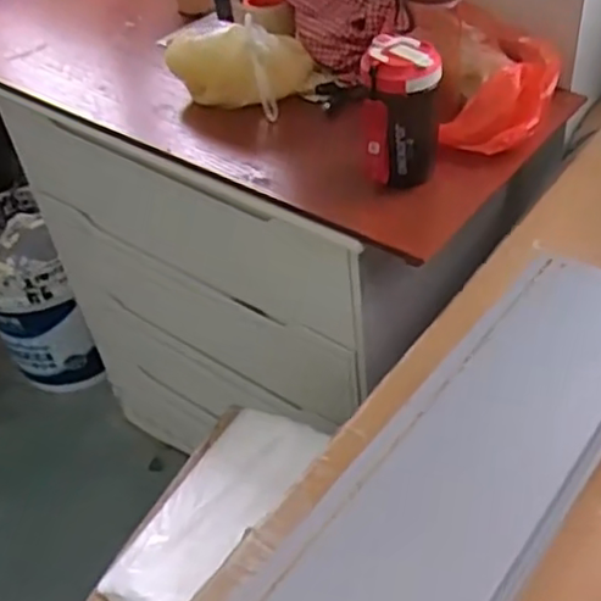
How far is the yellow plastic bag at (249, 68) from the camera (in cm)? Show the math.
Endpoints: (165, 64), (314, 64)
Real size ≈ 19.4 cm
Size in the image = 314 − 165 = 149 px
Focal length ≈ 780 px
Distance = focal length × real size / size in the image = 780 × 19.4 / 149 = 101.6 cm
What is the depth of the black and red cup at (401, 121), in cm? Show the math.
Endpoints: (405, 35), (393, 188)
Real size ≈ 16.9 cm
Size in the image = √((405 − 393)² + (188 − 35)²) = 153 px
Distance = focal length × real size / size in the image = 780 × 16.9 / 153 = 86.2 cm
